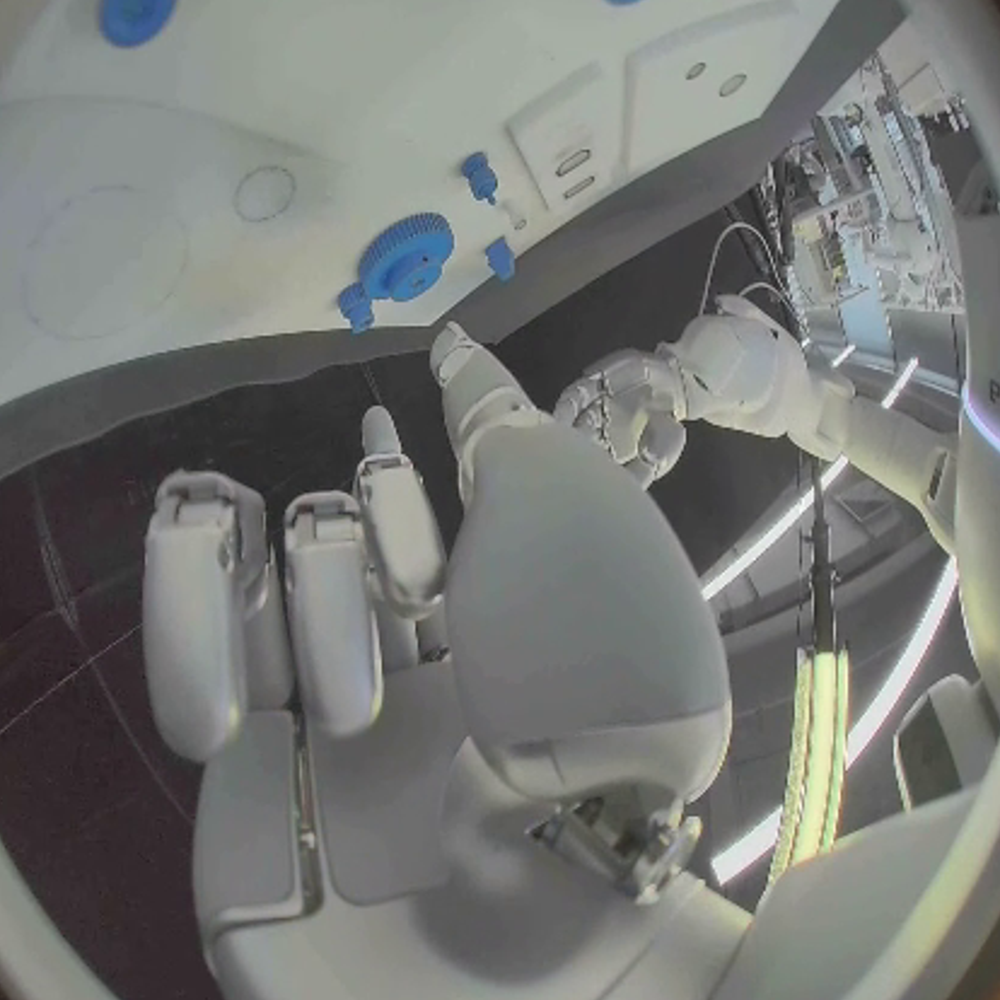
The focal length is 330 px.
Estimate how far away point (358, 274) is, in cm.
18.2
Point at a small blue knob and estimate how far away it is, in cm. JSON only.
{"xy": [484, 182], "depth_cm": 13.8}
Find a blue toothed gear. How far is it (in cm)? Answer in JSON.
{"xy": [407, 259], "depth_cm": 16.9}
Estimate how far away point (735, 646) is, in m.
2.21
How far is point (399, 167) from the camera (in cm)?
12.0
